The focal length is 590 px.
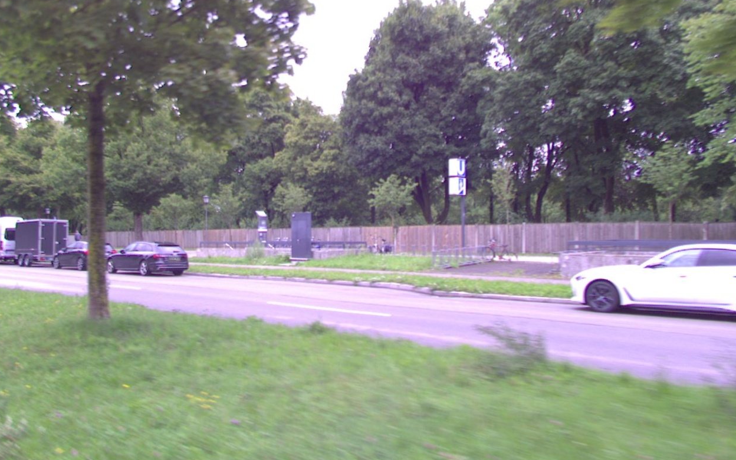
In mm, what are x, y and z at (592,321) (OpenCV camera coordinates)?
(3868, 1532, 10336)

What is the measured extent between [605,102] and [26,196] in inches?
1745

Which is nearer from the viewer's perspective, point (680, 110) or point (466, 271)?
point (466, 271)

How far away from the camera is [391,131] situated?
136 ft

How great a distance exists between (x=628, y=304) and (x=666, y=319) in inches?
61.7

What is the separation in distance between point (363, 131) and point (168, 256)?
2225 centimetres

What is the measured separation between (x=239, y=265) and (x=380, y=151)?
57.6ft

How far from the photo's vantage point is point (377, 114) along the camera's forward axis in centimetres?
4102

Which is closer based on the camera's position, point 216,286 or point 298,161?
point 216,286

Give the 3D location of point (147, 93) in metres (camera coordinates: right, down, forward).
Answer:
(-2.30, -1.39, 6.03)

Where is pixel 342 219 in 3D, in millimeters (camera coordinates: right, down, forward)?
(-2322, -911, 52726)

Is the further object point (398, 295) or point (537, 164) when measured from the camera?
point (537, 164)

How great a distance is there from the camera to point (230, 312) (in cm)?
1110

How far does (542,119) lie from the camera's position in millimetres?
34998

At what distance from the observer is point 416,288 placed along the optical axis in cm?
1807

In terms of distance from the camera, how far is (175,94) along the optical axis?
6.31 metres

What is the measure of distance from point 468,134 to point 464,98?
8.71 ft

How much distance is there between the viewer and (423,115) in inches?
1649

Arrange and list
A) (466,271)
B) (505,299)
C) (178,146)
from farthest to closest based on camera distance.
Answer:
1. (178,146)
2. (466,271)
3. (505,299)

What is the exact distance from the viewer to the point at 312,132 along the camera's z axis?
49.4 metres

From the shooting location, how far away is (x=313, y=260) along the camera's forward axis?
26.0 m

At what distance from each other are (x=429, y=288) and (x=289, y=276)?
614 cm

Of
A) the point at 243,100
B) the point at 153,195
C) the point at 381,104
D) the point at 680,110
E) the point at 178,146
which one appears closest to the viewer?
the point at 243,100
